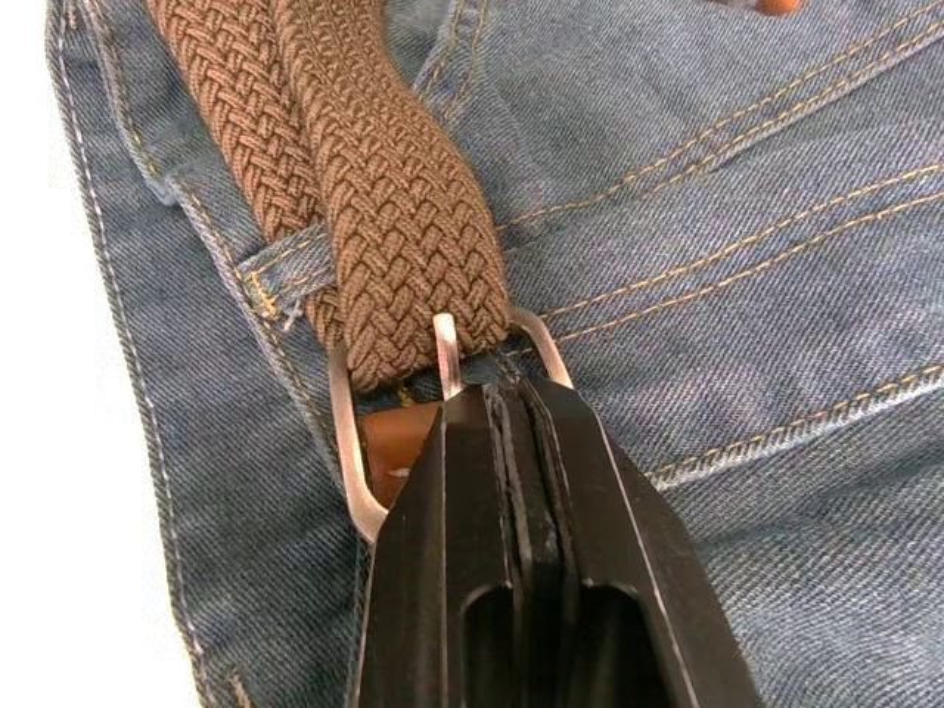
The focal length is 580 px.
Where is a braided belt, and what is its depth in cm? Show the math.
Pixel: (319, 129)
Opposite edges: (251, 208), (430, 116)
Size in pixels = √((430 − 251)² + (208 − 116)²) = 201 px
Physical size ≈ 4.2 cm
Distance from the camera = focal length × physical size / size in pixels = 580 × 4.2 / 201 = 12.1 cm
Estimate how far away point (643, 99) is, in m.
0.15
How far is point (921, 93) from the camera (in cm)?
14.4
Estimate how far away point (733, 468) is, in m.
0.11
